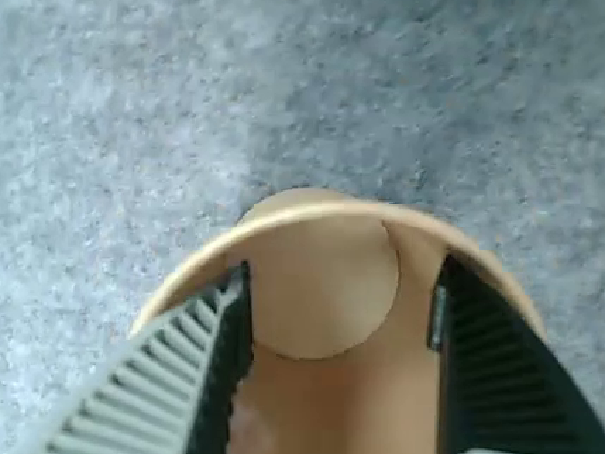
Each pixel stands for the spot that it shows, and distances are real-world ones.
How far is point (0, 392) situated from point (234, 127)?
0.119m

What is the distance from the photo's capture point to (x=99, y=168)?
7.57 inches

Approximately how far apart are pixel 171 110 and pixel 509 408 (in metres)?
0.136

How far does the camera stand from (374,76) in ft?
0.609

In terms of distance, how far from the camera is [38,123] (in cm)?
18.3

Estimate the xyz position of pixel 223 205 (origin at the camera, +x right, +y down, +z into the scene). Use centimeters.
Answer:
(-2.5, -0.7, 20.3)

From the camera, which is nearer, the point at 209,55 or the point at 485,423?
the point at 485,423

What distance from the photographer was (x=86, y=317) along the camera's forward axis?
0.210 m

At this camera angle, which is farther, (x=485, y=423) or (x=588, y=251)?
(x=588, y=251)

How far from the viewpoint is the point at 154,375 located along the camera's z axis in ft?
0.315

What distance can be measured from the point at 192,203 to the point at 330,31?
6.8 centimetres

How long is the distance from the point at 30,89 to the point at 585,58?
0.493 feet

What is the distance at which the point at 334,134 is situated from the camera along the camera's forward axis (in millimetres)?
194

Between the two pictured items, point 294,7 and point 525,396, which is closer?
point 525,396

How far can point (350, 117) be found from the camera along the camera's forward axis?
7.52 inches

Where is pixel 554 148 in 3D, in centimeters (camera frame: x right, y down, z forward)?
(7.0, -2.2, 17.6)

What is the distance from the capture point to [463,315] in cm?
10.7

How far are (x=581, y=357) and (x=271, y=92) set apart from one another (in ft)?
0.425

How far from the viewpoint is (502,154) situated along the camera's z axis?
18.4 cm

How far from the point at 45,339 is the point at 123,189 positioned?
5.7 cm

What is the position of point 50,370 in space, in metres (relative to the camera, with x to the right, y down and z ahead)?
(-0.083, 0.047, 0.215)
